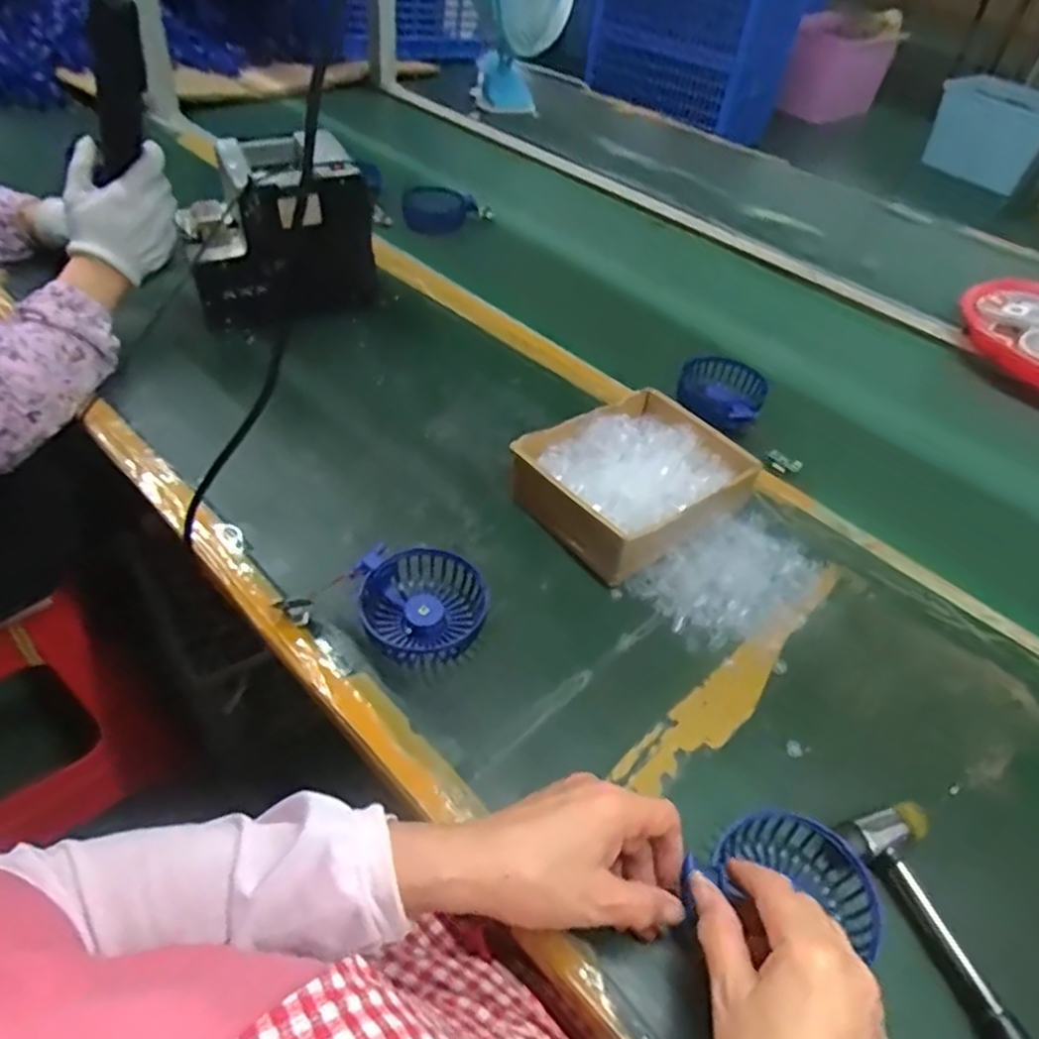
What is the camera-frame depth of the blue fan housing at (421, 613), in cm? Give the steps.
Opposite edges: (358, 607), (488, 607)
Real size parallel to the image plane ≈ 9.7 cm
Apparent size = 488 − 358 = 130 px
Focal length ≈ 720 px
Depth = focal length × real size / apparent size = 720 × 9.7 / 130 = 53.7 cm
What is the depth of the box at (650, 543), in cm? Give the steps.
Opposite edges: (510, 444), (761, 468)
Real size parallel to the image plane ≈ 22.1 cm
Apparent size = √((761 − 510)² + (468 − 444)²) = 252 px
Depth = focal length × real size / apparent size = 720 × 22.1 / 252 = 63.1 cm
